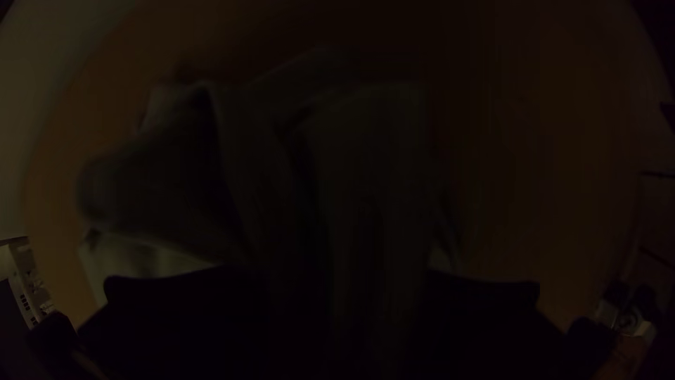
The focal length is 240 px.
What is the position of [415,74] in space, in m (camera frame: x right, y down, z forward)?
(0.070, -0.089, 0.158)

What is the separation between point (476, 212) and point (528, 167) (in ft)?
0.25

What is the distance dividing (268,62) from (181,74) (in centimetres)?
7.8

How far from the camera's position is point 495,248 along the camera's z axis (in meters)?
0.17

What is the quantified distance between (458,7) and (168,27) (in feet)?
0.92

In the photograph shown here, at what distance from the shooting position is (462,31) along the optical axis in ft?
0.51

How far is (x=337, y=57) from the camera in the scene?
0.16 meters

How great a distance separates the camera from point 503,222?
16.3cm

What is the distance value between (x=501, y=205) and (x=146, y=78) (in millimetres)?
333

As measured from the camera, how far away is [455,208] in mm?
157

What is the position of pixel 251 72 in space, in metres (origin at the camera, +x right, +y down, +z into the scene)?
(-0.053, -0.090, 0.160)

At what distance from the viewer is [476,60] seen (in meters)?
0.15

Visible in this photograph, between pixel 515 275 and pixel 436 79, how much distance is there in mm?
192

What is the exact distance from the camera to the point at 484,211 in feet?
0.53

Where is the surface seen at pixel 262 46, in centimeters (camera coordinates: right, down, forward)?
(-4.6, -11.3, 16.0)

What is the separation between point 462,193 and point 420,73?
3.80 inches

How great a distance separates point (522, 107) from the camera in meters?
0.15

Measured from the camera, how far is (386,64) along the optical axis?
15.7 cm
